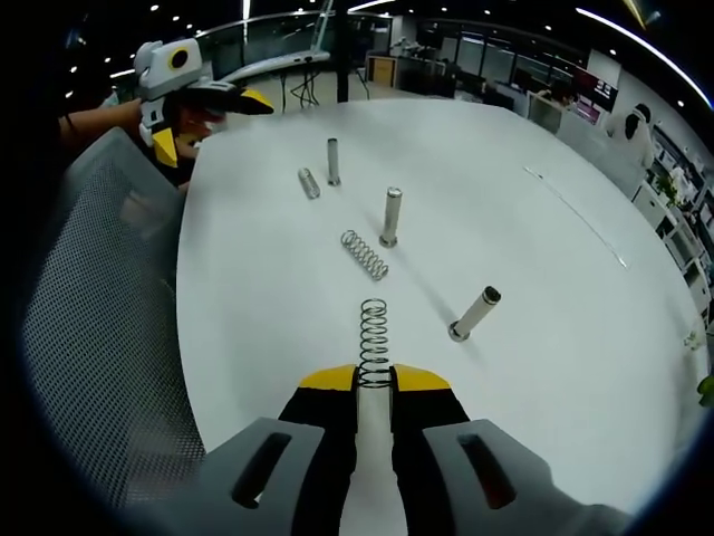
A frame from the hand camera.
[request] What's the camera depth reading for the spot at 256,222? [metres] Format: JSON
[reply] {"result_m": 0.235}
[request] Depth check: is the spot at 309,279 in front of the spot at 335,146 from the camera's point of view? Format: JSON
[reply] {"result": true}
[request] The spot at 189,342 and the spot at 200,118: how much farther off is the second one? [metres] Format: JSON
[reply] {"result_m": 0.055}
[request] please estimate depth for the spot at 340,296
[metres] Format: JSON
[reply] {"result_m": 0.185}
[request] distance camera the spot at 280,297
[metres] Format: JSON
[reply] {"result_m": 0.181}
[request] How far do you reckon the spot at 280,297 is from the spot at 335,146? [metres] Format: JSON
[reply] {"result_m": 0.171}
[request] Give the 3D distance separating the spot at 309,279 and the spot at 189,342. [metres] Format: JSON
[reply] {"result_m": 0.122}
